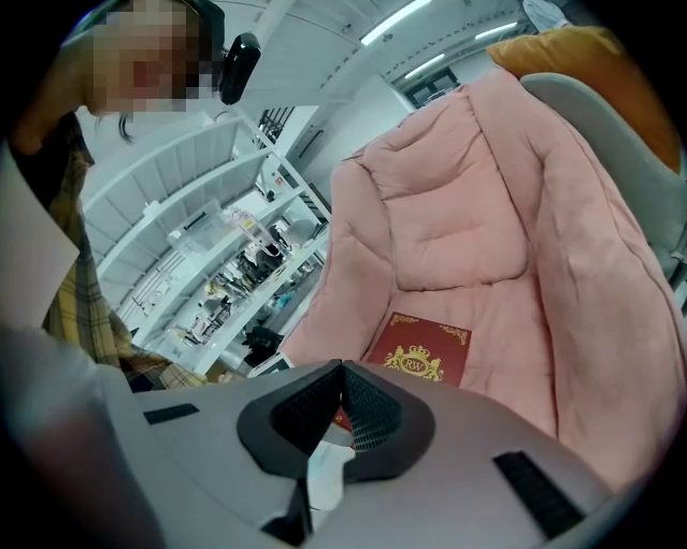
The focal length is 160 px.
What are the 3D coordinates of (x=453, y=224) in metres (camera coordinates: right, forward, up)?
(0.285, 0.369, 0.133)

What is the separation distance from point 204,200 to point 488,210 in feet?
5.00

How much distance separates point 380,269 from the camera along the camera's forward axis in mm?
463

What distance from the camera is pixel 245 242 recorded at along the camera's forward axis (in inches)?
52.40

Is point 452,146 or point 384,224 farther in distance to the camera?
point 384,224

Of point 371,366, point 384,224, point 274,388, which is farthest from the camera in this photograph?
point 384,224

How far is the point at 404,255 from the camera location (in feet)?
1.51

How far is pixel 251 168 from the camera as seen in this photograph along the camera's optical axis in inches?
41.91

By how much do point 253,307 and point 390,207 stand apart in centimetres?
91.3

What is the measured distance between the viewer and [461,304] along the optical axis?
0.33m

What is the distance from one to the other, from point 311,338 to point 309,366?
0.25m

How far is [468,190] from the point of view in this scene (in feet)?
1.04

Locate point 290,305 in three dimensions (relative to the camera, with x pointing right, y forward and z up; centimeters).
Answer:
(-52.7, 156.7, -31.1)

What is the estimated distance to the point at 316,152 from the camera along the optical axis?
400.1 centimetres

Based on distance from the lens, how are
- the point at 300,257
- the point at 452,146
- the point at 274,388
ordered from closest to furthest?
1. the point at 274,388
2. the point at 452,146
3. the point at 300,257

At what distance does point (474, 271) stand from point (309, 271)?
1640 millimetres

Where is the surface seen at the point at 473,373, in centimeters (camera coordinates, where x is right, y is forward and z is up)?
(24.3, 22.7, -18.4)

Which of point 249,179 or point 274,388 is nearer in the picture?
point 274,388

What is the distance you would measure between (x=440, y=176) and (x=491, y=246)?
8.70 inches

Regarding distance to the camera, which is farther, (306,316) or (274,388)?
(306,316)

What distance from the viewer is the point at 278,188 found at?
1.21 meters

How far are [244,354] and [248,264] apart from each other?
1288 mm

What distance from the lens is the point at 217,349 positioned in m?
0.72
